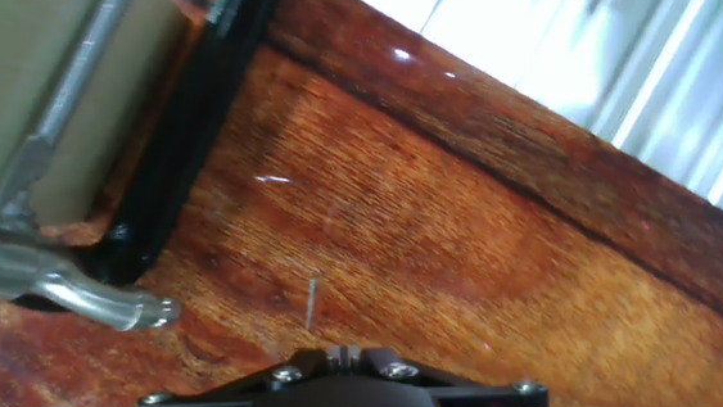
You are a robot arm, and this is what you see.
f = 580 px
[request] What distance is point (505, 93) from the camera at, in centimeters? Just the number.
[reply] 39.5
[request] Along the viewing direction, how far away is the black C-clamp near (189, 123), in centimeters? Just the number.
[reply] 38.2
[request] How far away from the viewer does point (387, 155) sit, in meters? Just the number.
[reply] 0.395
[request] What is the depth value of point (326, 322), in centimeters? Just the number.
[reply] 40.0
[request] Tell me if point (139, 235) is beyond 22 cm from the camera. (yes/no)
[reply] yes
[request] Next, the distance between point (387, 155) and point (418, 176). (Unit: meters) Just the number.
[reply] 0.025
